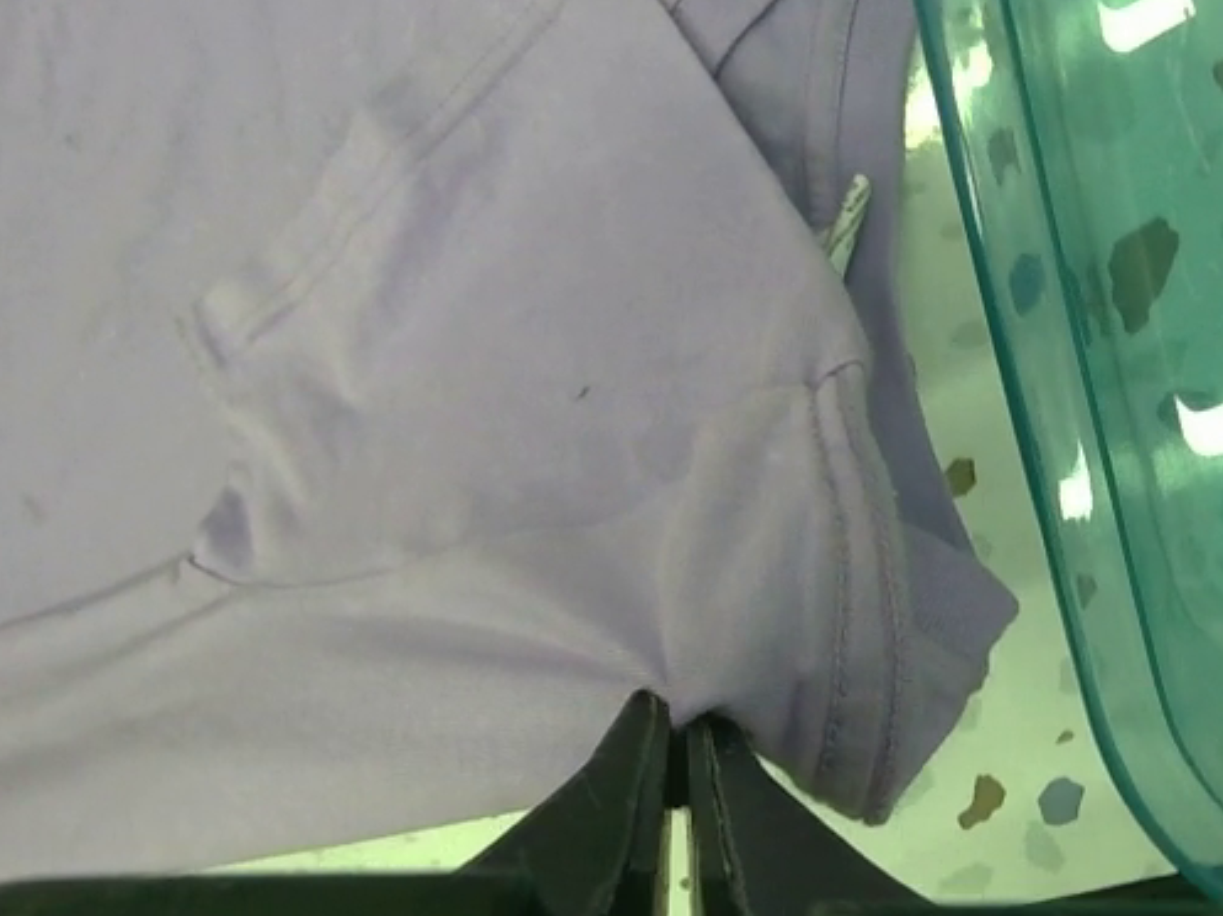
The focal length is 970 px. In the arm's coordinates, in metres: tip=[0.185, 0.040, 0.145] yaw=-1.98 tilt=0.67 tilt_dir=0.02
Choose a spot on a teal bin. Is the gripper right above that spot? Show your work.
Teal bin: pixel (1160, 422)
Where the gripper would land: (833, 520)
Error right in the image: about 0.080 m
Error up in the image: about 0.031 m
Image right, in the arm's axes = (cos(yaw), sin(yaw)) = (cos(-1.98), sin(-1.98)) = (-0.398, -0.917)
Image up, in the arm's axes = (-sin(yaw), cos(yaw)) = (0.917, -0.398)
Move = error right * image right + error up * image up = 0.080 * (-0.398, -0.917) + 0.031 * (0.917, -0.398) = (-0.003, -0.086) m
Target = tip + move = (0.185, 0.040) + (-0.003, -0.086) = (0.182, -0.046) m
Distance to move = sqrt((-0.003)^2 + (-0.086)^2) = 0.086 m
Lined up (within 0.02 m)? 0.086 >= 0.02, so no
